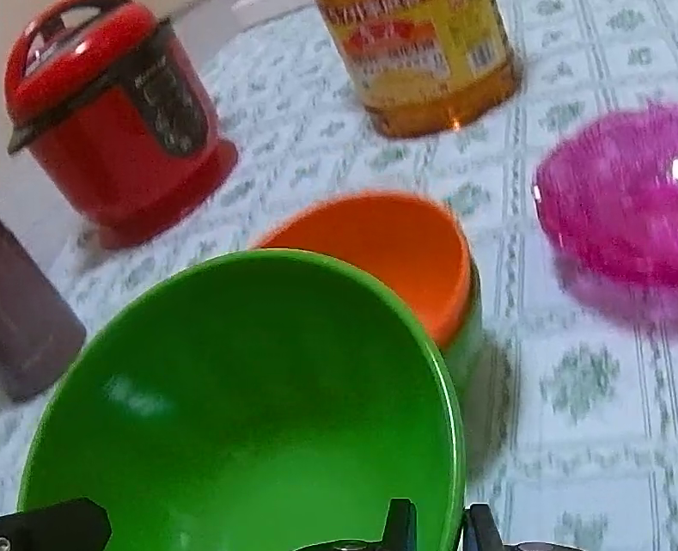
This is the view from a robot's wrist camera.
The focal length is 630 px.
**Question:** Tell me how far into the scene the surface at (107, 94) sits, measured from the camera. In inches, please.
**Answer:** 24.7 in

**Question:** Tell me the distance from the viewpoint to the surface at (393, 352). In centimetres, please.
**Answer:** 16.4 cm

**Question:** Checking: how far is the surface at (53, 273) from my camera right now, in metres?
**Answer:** 0.788 m

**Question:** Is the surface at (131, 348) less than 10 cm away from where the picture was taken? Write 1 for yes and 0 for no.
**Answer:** 0

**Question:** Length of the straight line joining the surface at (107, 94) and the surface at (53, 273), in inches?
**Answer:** 10.8 in

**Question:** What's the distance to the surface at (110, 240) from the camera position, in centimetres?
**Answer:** 76.9 cm

